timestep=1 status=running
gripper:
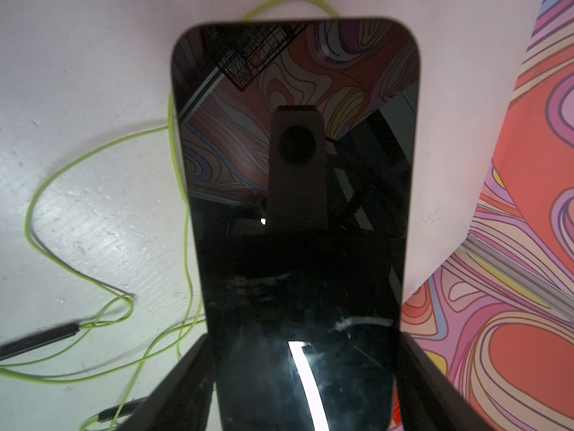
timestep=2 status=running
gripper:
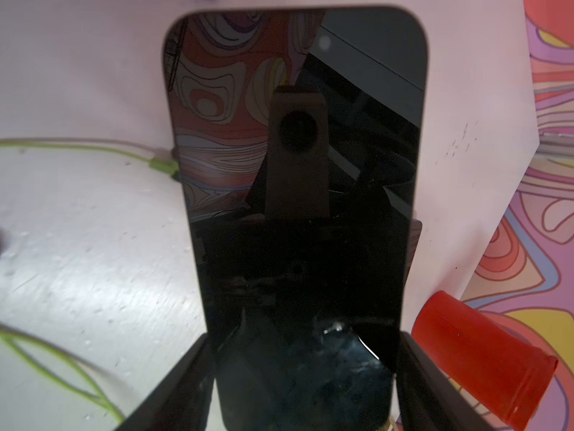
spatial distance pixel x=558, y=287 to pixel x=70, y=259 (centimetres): 69.0
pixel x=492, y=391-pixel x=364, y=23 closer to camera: pixel x=364, y=23
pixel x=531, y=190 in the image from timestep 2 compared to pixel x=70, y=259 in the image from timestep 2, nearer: pixel x=70, y=259 in the image from timestep 2
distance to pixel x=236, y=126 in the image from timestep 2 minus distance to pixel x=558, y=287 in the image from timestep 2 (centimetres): -34.8
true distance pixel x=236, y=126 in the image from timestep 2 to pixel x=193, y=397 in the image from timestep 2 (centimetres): 8.3
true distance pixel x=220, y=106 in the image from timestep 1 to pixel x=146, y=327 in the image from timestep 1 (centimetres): 19.7
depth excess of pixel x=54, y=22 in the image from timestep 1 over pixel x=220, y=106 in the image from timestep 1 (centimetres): 2.3
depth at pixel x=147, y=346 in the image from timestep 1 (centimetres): 21.7
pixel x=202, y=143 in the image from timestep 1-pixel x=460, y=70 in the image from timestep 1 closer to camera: pixel x=202, y=143 in the image from timestep 1
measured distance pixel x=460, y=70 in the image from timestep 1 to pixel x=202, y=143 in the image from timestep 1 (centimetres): 30.3
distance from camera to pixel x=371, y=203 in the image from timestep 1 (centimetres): 8.3
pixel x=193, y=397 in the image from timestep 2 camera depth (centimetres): 8.2
